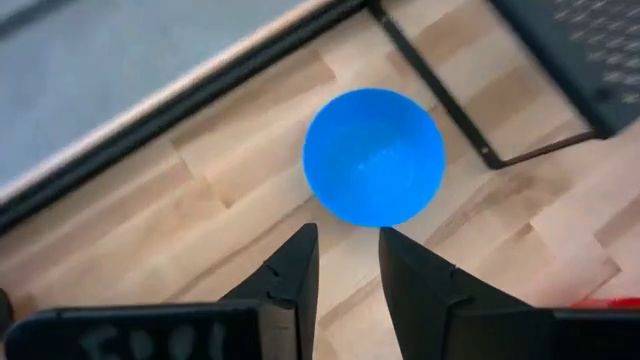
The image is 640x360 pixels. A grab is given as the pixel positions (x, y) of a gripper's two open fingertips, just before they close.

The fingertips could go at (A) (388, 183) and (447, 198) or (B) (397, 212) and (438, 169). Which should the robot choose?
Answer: A

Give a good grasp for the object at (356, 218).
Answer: [[380, 181], [446, 211]]

